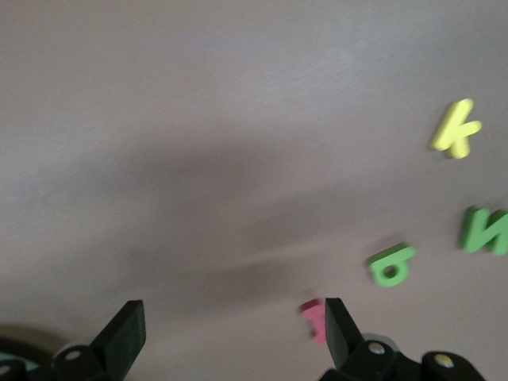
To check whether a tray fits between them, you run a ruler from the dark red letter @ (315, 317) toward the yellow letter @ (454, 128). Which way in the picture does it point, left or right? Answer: right
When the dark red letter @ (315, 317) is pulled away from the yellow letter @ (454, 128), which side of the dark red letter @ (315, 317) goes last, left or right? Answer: right
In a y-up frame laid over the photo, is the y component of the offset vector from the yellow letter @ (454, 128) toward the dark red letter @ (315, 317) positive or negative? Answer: negative
